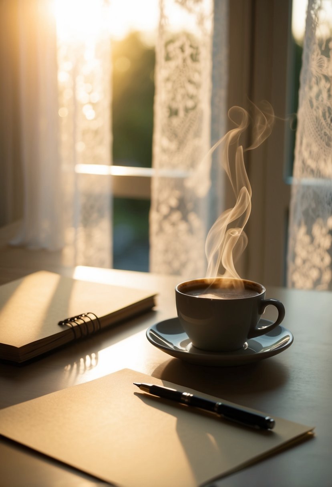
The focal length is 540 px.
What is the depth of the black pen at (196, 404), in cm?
55.0
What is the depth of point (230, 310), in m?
0.690
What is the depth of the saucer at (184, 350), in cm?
72.3
